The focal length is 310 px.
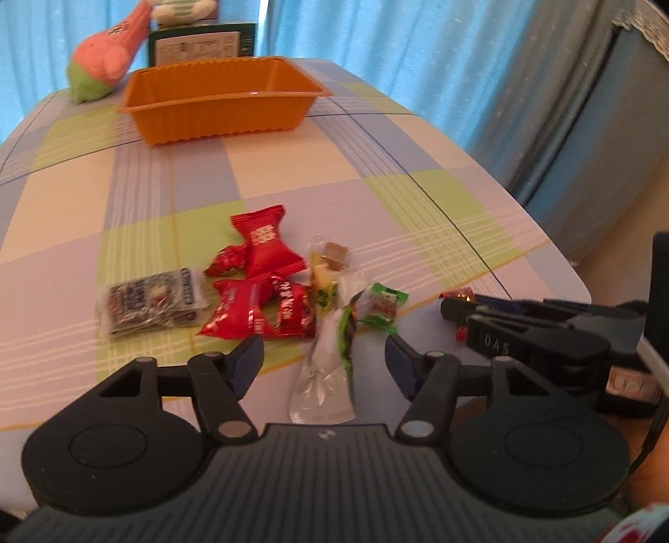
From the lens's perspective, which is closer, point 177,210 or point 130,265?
point 130,265

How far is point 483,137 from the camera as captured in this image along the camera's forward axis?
1.104 m

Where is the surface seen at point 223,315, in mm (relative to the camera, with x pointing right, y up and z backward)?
(-64, -32, -186)

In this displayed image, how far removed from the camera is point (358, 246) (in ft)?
0.963

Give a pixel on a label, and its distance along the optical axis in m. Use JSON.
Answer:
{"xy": [201, 43], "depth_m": 0.422}

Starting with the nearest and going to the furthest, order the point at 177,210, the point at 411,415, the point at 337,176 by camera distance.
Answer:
the point at 411,415 → the point at 177,210 → the point at 337,176

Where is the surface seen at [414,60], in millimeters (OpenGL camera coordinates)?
(290, 667, -832)

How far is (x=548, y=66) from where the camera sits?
30.62 inches

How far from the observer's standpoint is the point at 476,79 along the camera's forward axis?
2.730 feet

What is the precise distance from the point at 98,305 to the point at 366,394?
8.61 inches

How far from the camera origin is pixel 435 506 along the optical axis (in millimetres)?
38

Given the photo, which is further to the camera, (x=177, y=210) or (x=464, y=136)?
(x=464, y=136)

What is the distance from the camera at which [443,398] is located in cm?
7.1

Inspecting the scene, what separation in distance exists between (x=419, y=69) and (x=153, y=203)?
0.961m

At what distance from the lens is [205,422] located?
62 millimetres

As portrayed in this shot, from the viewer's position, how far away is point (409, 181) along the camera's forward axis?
1.265 feet

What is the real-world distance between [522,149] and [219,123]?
121.8 centimetres

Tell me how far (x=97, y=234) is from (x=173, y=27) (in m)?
0.418
